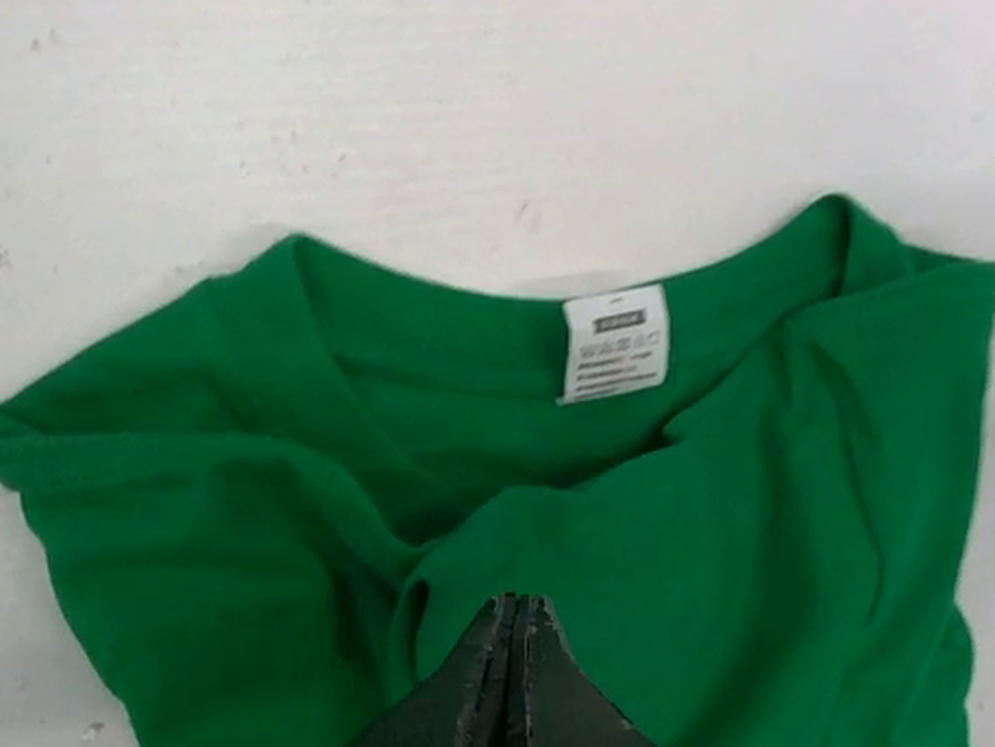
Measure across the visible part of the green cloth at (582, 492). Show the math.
True span ~ 25.6 cm
Edges: (16, 492), (974, 492)
Span in pixels = 974 - 16 = 958 px
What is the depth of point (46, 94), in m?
0.18
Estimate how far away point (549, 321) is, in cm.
22.2
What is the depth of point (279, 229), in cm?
19.9
